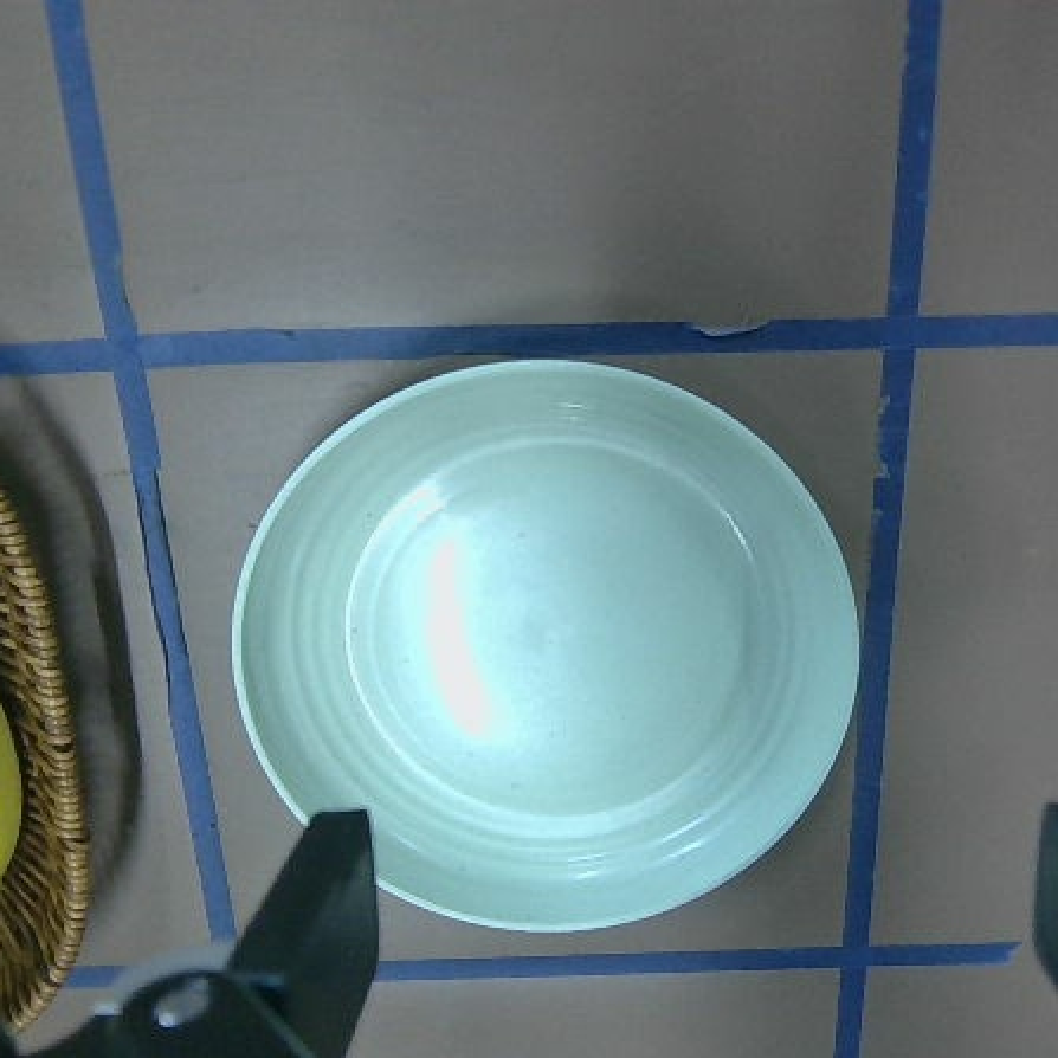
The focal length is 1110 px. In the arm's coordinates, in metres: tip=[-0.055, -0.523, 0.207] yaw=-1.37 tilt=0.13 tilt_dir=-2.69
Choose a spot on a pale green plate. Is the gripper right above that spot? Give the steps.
Pale green plate: at (547, 642)
Spot straight below the gripper: (653, 481)
Gap right in the image ≈ -0.035 m
Gap up in the image ≈ -0.056 m
Image right, in the arm's axes = (cos(yaw), sin(yaw)) = (cos(-1.37), sin(-1.37)) = (0.199, -0.980)
Image up, in the arm's axes = (-sin(yaw), cos(yaw)) = (0.980, 0.199)
Move = gap right × image right + gap up × image up = -0.035 × (0.199, -0.980) + (-0.056) × (0.980, 0.199) = (-0.062, 0.023) m
New position = tip + move = (-0.055, -0.523) + (-0.062, 0.023) = (-0.117, -0.500) m
Length of the move = √((-0.062)² + 0.023²) = 0.066 m
Lined up (within 0.02 m)? 0.066 ≥ 0.02, so no
